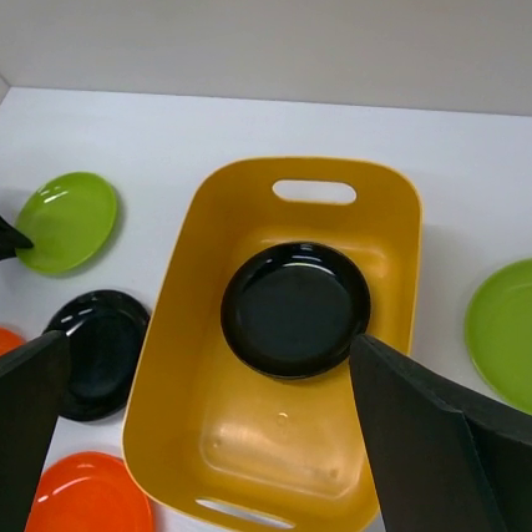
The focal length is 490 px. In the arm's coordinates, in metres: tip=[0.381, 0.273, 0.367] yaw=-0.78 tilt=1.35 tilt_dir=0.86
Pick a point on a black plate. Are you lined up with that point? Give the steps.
Black plate: at (106, 323)
Going straight down, the gripper lands at: (334, 465)
Gap right in the picture ~ -0.242 m
Gap up in the picture ~ 0.159 m
Picture right, in the arm's axes = (cos(yaw), sin(yaw)) = (cos(-0.78), sin(-0.78)) = (0.711, -0.703)
Picture up, in the arm's axes = (-sin(yaw), cos(yaw)) = (0.703, 0.711)
Move = gap right * picture right + gap up * picture up = -0.242 * (0.711, -0.703) + 0.159 * (0.703, 0.711) = (-0.060, 0.283) m
Goal = tip + move = (0.381, 0.273) + (-0.060, 0.283) = (0.321, 0.556) m
Length of the move = sqrt((-0.060)**2 + 0.283**2) = 0.289 m
Lined up (within 0.02 m)? 0.289 >= 0.02, so no
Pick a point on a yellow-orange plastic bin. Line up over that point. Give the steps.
Yellow-orange plastic bin: at (249, 452)
Going straight down, the gripper lands at: (334, 465)
Gap right in the picture ~ -0.078 m
Gap up in the picture ~ 0.014 m
Picture right, in the arm's axes = (cos(yaw), sin(yaw)) = (cos(-0.78), sin(-0.78)) = (0.711, -0.703)
Picture up, in the arm's axes = (-sin(yaw), cos(yaw)) = (0.703, 0.711)
Move = gap right * picture right + gap up * picture up = -0.078 * (0.711, -0.703) + 0.014 * (0.703, 0.711) = (-0.046, 0.065) m
Goal = tip + move = (0.381, 0.273) + (-0.046, 0.065) = (0.335, 0.338) m
Length of the move = sqrt((-0.046)**2 + 0.065**2) = 0.080 m
Lined up before moving (within 0.02 m)? 0.080 >= 0.02, so no
